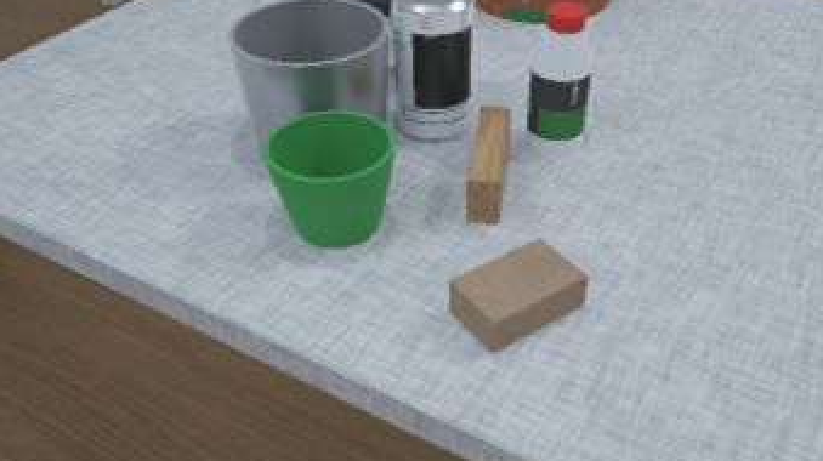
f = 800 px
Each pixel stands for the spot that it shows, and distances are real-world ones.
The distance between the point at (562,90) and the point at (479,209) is 5 inches.
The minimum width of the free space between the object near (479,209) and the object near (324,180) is 2 inches.
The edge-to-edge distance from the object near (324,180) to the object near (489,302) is 3 inches.
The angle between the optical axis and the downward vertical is 52°.
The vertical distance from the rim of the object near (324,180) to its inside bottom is 3 inches.
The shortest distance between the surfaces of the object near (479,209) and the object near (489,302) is 2 inches.
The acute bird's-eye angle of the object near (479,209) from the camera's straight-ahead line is 11°.
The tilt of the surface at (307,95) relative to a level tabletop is 86°.
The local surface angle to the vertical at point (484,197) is 0°.
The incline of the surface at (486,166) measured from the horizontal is 0°.
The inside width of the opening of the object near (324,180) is 3 inches.
